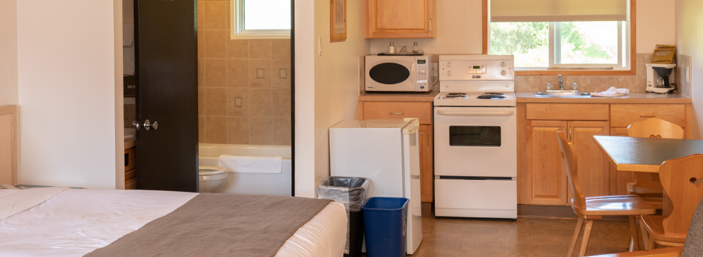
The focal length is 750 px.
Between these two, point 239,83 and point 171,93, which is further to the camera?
point 239,83

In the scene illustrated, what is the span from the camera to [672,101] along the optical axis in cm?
526

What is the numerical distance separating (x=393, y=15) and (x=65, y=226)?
12.1 feet

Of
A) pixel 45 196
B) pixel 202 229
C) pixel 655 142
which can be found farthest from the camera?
pixel 655 142

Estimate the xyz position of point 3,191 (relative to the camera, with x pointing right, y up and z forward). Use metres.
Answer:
(-1.61, -0.29, 3.40)

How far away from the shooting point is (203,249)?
2493 millimetres

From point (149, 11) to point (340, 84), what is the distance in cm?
140

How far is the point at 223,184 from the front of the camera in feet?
18.8

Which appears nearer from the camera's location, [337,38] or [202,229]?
[202,229]

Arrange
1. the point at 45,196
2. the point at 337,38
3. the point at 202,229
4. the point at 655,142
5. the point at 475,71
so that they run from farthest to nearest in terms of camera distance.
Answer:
the point at 475,71 > the point at 337,38 > the point at 655,142 > the point at 45,196 > the point at 202,229

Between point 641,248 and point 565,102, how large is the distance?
1.51 metres

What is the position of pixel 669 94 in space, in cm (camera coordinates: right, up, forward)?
(230, 25, 561)

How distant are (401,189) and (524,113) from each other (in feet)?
4.96

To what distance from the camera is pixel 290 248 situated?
2.57 metres

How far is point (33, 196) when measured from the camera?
3.30 metres

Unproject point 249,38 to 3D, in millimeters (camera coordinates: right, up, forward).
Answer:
(-872, 765, 6385)

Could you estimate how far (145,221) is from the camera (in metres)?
2.94

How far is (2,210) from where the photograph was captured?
119 inches

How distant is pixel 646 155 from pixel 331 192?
1.63m

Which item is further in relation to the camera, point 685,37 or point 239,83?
point 239,83

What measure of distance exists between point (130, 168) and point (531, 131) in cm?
284

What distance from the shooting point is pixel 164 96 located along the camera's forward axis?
4.44 m

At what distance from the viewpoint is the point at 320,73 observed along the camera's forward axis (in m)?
4.34
